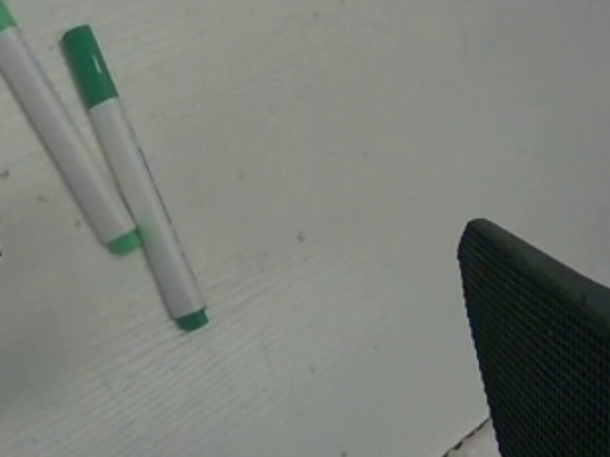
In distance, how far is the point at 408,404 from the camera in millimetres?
345

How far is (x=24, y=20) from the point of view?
0.280m

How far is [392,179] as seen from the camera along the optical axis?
0.354 m

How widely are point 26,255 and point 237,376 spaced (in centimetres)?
9.4

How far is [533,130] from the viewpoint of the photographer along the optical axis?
1.315 feet

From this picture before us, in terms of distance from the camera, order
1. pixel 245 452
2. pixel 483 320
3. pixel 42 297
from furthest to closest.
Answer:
1. pixel 245 452
2. pixel 42 297
3. pixel 483 320

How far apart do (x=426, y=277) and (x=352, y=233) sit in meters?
0.042

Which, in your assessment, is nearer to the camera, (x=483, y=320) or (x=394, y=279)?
(x=483, y=320)

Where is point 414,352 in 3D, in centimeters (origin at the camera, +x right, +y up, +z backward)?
(4.7, -5.4, -35.0)

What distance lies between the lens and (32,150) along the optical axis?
27.7 cm

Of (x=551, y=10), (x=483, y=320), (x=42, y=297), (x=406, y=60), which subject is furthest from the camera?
(x=551, y=10)

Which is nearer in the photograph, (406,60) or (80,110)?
(80,110)

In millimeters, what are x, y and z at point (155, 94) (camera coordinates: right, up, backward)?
(-59, 53, -303)

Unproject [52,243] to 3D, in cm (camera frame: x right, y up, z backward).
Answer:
(-9.1, -0.5, -27.7)

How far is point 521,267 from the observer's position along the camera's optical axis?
12.2 centimetres

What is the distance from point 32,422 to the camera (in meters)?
0.269

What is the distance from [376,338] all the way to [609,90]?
207 mm

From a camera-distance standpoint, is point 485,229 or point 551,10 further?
point 551,10

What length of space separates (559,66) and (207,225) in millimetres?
223

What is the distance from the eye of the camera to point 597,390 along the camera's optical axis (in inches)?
3.85

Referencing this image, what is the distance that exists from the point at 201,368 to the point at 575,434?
21.1cm

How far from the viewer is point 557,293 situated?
0.359 feet

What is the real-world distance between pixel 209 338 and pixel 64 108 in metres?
0.104
